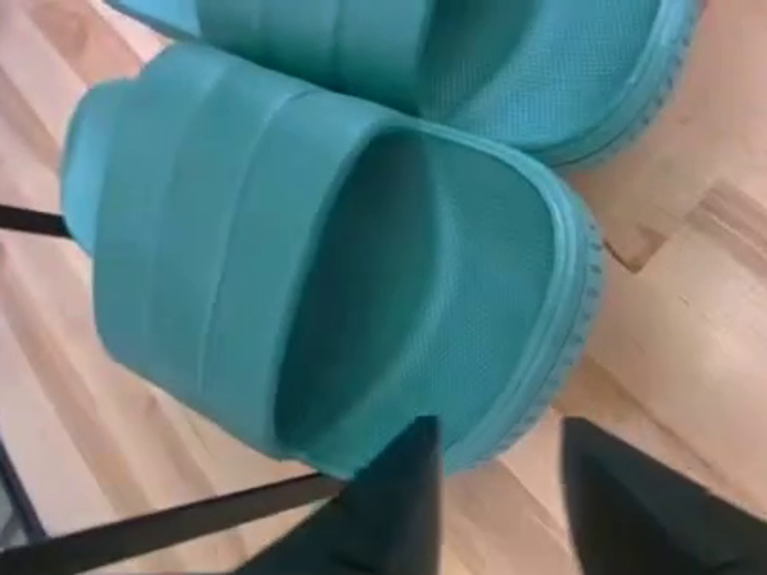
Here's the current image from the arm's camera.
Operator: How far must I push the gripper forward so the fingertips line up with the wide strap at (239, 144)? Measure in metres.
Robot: 0.055 m or so.
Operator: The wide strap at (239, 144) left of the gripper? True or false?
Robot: true
